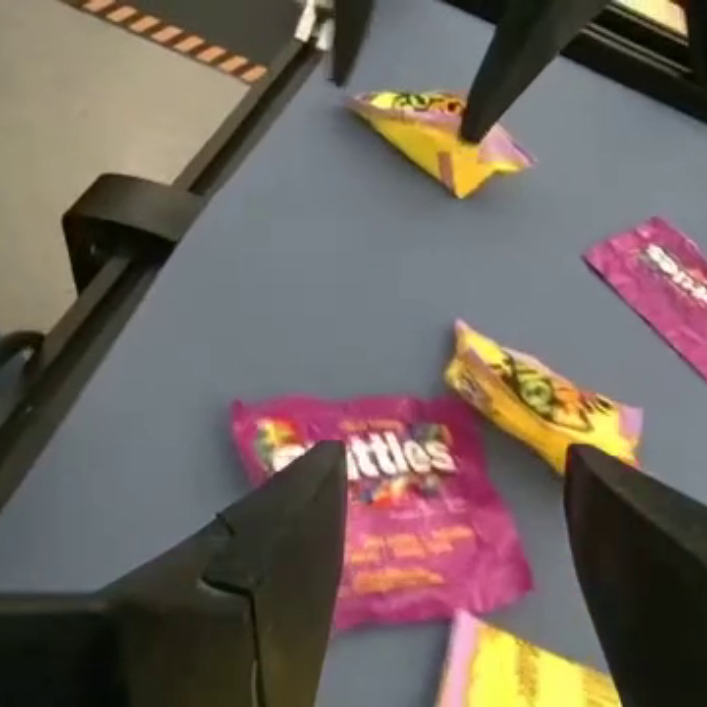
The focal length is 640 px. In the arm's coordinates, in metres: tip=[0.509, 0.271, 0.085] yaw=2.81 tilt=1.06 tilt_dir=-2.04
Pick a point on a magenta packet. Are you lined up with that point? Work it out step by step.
Magenta packet: pixel (435, 562)
Where the gripper would land if it went straight down: (372, 606)
Gap right in the image ≈ 0.017 m
Gap up in the image ≈ 0.014 m
Image right, in the arm's axes = (cos(yaw), sin(yaw)) = (cos(2.81), sin(2.81)) = (-0.946, 0.326)
Image up, in the arm's axes = (-sin(yaw), cos(yaw)) = (-0.326, -0.946)
Move = gap right × image right + gap up × image up = 0.017 × (-0.946, 0.326) + 0.014 × (-0.326, -0.946) = (-0.021, -0.008) m
Target = tip + move = (0.509, 0.271) + (-0.021, -0.008) = (0.488, 0.263) m
Distance to move = √((-0.021)² + (-0.008)²) = 0.022 m
Lined up (within 0.02 m)? 0.022 ≥ 0.02, so no
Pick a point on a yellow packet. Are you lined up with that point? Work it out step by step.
Yellow packet: pixel (501, 674)
Where the gripper would land if it went straight down: (372, 606)
Gap right in the image ≈ 0.036 m
Gap up in the image ≈ -0.014 m
Image right, in the arm's axes = (cos(yaw), sin(yaw)) = (cos(2.81), sin(2.81)) = (-0.946, 0.326)
Image up, in the arm's axes = (-sin(yaw), cos(yaw)) = (-0.326, -0.946)
Move = gap right × image right + gap up × image up = 0.036 × (-0.946, 0.326) + (-0.014) × (-0.326, -0.946) = (-0.029, 0.025) m
Target = tip + move = (0.509, 0.271) + (-0.029, 0.025) = (0.480, 0.296) m
Distance to move = √((-0.029)² + 0.025²) = 0.038 m
Lined up (within 0.02 m)? 0.038 ≥ 0.02, so no
